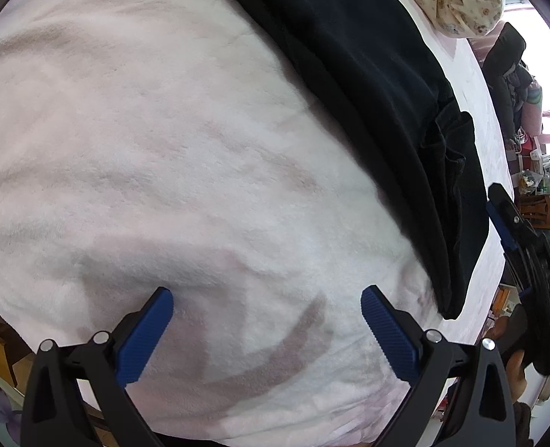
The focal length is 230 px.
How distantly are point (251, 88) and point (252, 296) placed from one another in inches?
4.97

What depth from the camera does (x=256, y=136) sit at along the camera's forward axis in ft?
0.416

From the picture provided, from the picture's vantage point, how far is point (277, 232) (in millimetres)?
138

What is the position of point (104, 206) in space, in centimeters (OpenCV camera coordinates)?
(-8.4, -0.9, 9.0)

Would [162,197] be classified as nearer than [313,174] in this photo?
Yes

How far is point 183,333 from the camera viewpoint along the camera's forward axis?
116mm

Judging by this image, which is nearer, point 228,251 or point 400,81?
point 228,251

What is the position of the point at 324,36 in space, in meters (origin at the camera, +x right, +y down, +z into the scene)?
(0.033, -0.123, 0.112)

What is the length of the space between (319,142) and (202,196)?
0.086m

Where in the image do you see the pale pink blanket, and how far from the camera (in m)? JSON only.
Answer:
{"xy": [180, 161], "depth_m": 0.108}

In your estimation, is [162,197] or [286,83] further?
[286,83]

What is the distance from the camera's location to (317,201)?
0.150 m

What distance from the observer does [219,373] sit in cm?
12.8

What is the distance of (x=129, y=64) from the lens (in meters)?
0.085

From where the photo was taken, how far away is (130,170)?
0.095 meters

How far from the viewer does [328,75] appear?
12.4 cm

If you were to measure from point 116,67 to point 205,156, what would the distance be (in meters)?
0.079

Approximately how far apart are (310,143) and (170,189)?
9.3 centimetres
